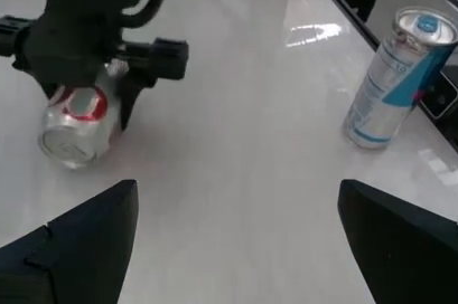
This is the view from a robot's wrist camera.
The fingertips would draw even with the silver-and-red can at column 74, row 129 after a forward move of 172 millimeters.
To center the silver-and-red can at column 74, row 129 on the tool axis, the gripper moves 114 millimeters to the left and 38 millimeters down.
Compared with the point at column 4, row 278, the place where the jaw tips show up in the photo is higher.
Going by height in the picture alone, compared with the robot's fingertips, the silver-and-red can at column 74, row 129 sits higher.
